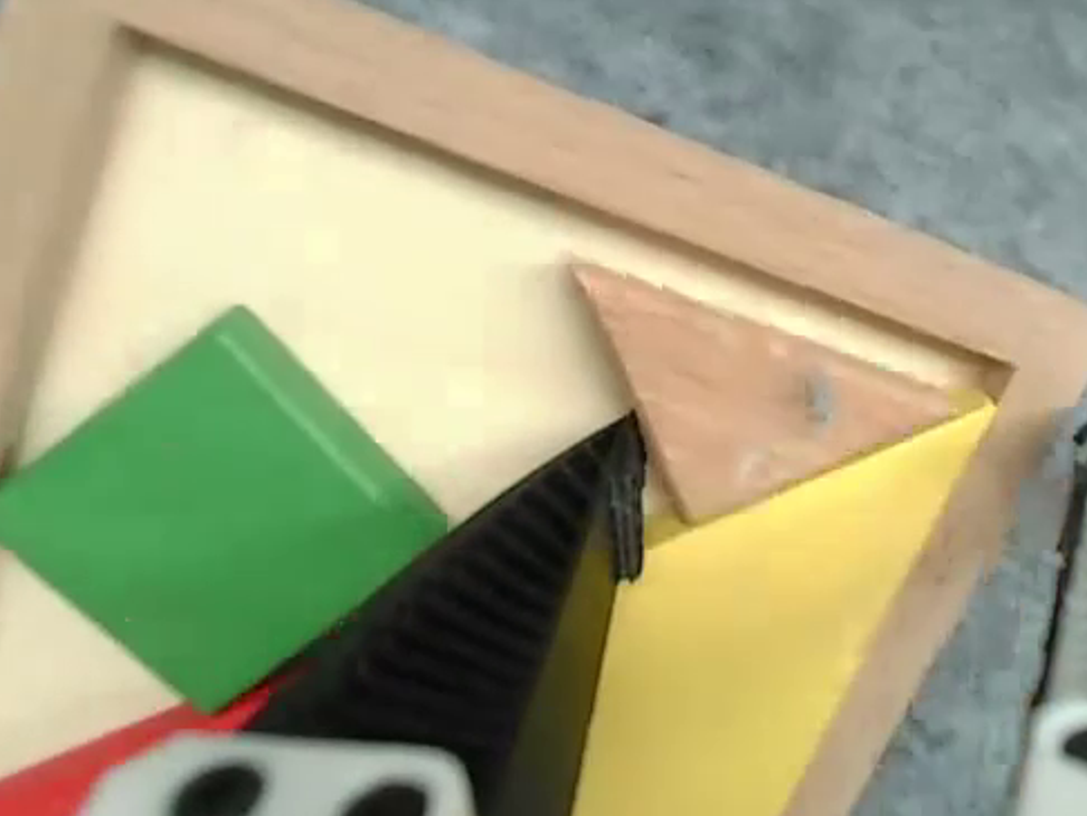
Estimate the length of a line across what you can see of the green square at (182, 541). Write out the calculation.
Actual span: about 3.5 cm
Edges: (92, 617), (341, 409)
Span in the image = sqrt((341 - 92)^2 + (617 - 409)^2) = 324 px
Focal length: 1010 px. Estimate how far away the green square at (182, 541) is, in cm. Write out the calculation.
Distance = focal length * actual span / span in the image = 1010 * 3.5 / 324 = 10.9 cm
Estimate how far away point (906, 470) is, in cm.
11.8
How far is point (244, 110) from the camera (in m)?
0.106
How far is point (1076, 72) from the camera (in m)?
0.118
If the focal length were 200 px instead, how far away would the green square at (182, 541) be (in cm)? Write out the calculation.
Distance = focal length * actual span / span in the image = 200 * 3.5 / 324 = 2.2 cm
